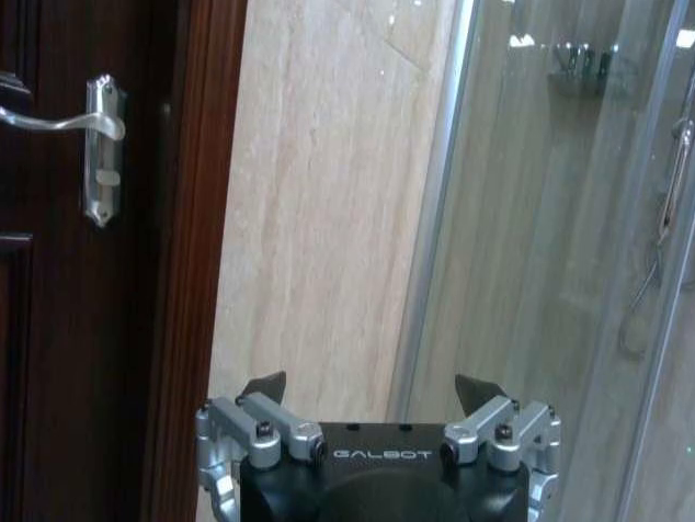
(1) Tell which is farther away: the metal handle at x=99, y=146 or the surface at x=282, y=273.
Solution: The surface at x=282, y=273
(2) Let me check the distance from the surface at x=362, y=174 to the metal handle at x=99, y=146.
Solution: 40.1 cm
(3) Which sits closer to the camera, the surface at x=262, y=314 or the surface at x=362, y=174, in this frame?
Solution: The surface at x=262, y=314
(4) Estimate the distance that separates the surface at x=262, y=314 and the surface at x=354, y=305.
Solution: 21.2 cm
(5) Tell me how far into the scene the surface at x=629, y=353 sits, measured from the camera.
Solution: 58.7 cm
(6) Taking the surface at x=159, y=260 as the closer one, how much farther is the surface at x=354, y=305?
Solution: 25.1 cm
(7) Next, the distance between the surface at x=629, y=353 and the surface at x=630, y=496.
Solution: 18.2 cm
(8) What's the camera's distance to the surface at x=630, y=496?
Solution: 59.2 cm
